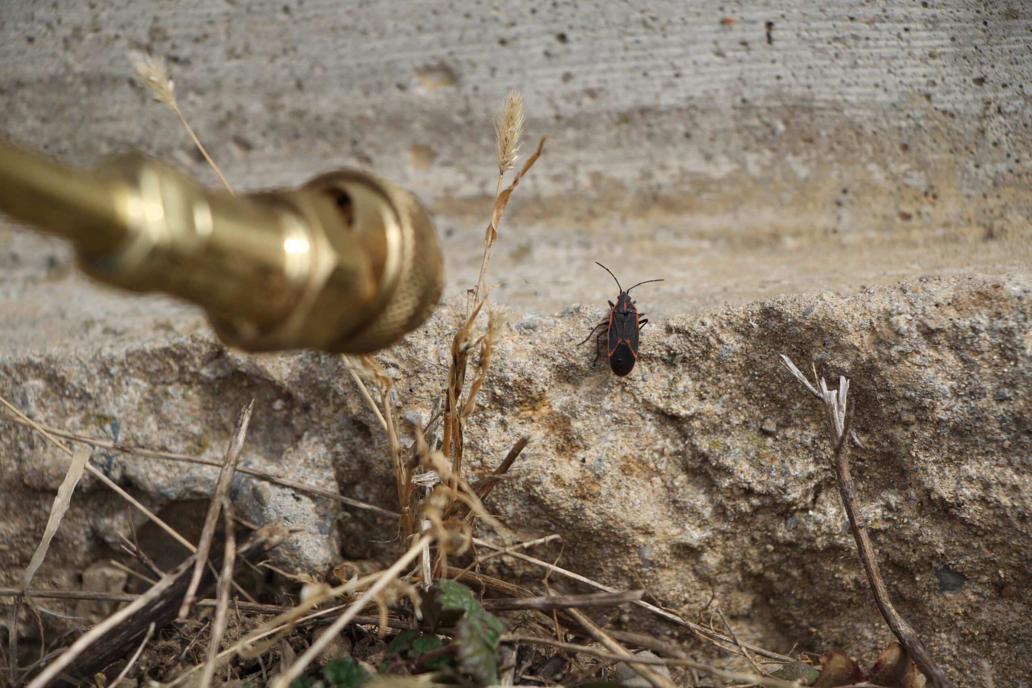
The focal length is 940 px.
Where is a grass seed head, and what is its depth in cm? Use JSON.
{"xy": [509, 131], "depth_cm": 11.3}
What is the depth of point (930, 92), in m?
0.172
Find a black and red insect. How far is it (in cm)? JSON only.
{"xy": [620, 330], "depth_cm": 13.1}
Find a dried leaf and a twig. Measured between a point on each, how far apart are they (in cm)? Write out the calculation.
Dried leaf: pixel (58, 511), depth ≈ 11.7 cm
Twig: pixel (643, 605), depth ≈ 11.6 cm
Gap in the image plane ≈ 7.3 cm
Depth gap = 11.7 - 11.6 = 0.1 cm
Total distance = √(gap in the image plane² + depth gap²) = √(7.3² + 0.1²) = 7.3 cm
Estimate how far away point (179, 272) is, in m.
0.074
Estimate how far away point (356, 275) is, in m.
0.081
